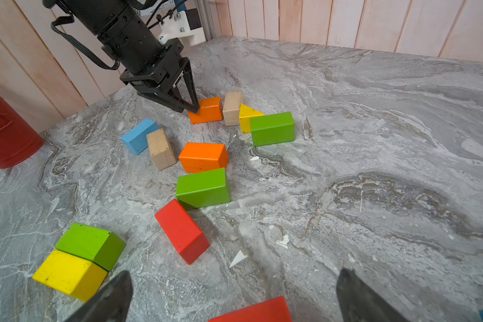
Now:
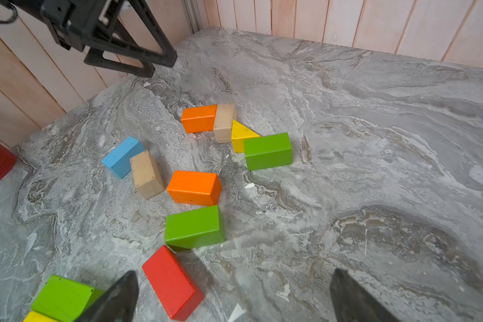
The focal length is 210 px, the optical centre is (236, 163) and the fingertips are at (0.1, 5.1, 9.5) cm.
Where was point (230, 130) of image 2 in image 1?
[238, 112]
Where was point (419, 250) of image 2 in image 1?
[412, 206]
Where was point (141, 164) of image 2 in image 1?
[157, 138]
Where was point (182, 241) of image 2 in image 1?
[191, 198]
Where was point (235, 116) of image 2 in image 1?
[242, 100]
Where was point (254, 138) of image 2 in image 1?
[259, 116]
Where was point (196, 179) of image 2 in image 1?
[205, 148]
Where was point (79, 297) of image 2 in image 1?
[97, 238]
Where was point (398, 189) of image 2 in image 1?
[393, 159]
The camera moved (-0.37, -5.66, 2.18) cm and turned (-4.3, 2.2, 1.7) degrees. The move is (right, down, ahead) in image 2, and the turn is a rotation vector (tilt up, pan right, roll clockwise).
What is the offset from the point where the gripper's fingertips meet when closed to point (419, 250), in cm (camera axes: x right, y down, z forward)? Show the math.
In image 1: (412, 206)
Lens distortion: small
With the camera's turn undone = (412, 206) rotated by (4.3, -2.2, -1.7) degrees = (398, 184)
Parallax in y = 184 - 250 = -66 px
Pixels from centre = 184 - 163 = 21 px
Depth = (focal length × move down - pixels from centre × move ahead) / parallax = (210 × (-5.66) - 21 × 2.18) / (-66) = (-1188.6 - 45.78) / (-66) = -1234.38 / (-66) = 18.7 cm
Right of the camera ≈ 16.5 cm
Down from the camera ≈ 7.3 cm
From the fingertips = (right, down, depth) - fingertips = (16.5, 7.3, 18.7) - (0.1, 5.1, 9.5) = (16.4, 2.2, 9.2) cm
Between the fingers? no
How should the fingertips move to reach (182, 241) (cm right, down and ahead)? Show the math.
In image 1: (191, 198)
Lens distortion: small
With the camera's turn undone = (191, 198) rotated by (4.3, -2.2, -1.7) degrees = (184, 184)
Parallax in y = 184 - 241 = -57 px
Pixels from centre = 184 - 163 = 21 px
Depth = (focal length × move down - pixels from centre × move ahead) / parallax = (210 × (-5.66) - 21 × 2.18) / (-57) = (-1188.6 - 45.78) / (-57) = -1234.38 / (-57) = 21.7 cm
Right of the camera ≈ -5.6 cm
Down from the camera ≈ 7.6 cm
From the fingertips = (right, down, depth) - fingertips = (-5.6, 7.6, 21.7) - (0.1, 5.1, 9.5) = (-5.7, 2.5, 12.2) cm
Between the fingers? no
